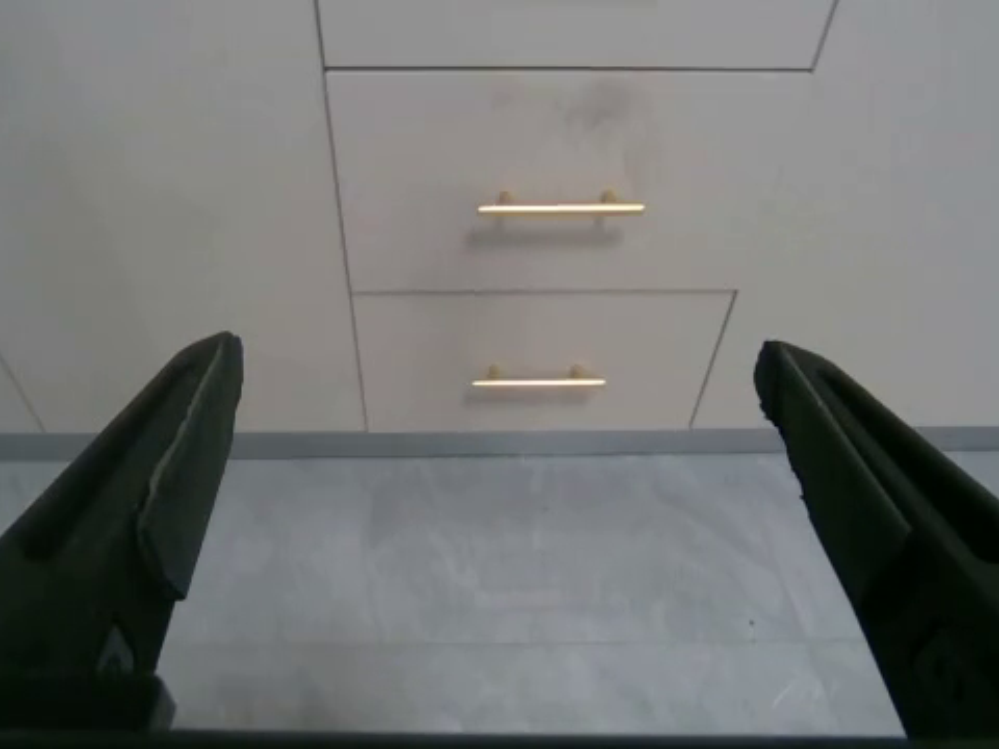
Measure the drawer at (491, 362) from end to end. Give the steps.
True size ≈ 38.6 cm
Endpoints: (361, 362), (708, 362)
Apparent size = 708 - 361 = 347 px
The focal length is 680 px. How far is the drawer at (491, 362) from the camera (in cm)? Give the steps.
Depth = focal length × true size / apparent size = 680 × 38.6 / 347 = 75.6 cm
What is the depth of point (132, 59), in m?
0.534
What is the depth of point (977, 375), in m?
0.800
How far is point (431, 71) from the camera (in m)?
0.542
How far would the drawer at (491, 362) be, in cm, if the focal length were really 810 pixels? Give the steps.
Depth = focal length × true size / apparent size = 810 × 38.6 / 347 = 90.1 cm
